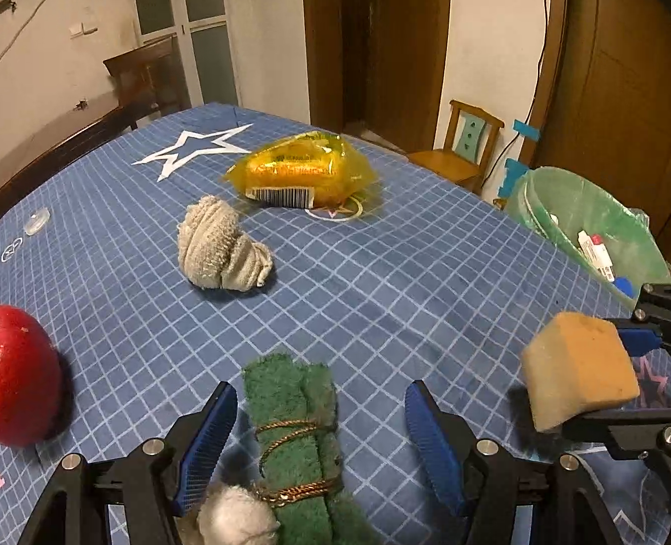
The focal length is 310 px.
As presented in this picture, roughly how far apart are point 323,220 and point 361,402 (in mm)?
125

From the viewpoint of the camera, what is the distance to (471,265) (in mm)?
181

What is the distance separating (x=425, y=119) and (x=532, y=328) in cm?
167.3

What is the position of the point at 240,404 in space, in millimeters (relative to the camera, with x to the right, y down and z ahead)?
(-41, 57, 120)

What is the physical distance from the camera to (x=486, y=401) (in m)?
0.121

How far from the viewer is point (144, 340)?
0.139 metres

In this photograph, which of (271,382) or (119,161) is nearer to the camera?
(271,382)

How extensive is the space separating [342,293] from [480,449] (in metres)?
0.110

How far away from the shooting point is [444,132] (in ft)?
4.203

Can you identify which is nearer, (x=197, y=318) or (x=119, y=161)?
(x=197, y=318)

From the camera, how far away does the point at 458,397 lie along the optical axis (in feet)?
0.406

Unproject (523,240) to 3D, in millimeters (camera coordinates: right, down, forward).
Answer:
(144, -28, 203)

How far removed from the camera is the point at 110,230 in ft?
0.675

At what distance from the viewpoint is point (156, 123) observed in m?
0.380

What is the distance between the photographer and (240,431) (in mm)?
111

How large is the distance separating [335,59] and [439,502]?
6.923 ft

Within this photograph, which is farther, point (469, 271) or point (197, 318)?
point (469, 271)

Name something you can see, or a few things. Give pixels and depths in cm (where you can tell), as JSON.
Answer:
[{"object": "yellow snack packet", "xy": [301, 171], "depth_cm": 20.1}, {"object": "red apple", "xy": [5, 375]}, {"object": "wooden chair", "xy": [466, 151], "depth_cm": 120.5}, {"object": "bin", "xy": [585, 215]}, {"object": "white wad", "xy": [236, 529], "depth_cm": 6.2}, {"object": "beige rag", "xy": [216, 245], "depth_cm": 14.5}]
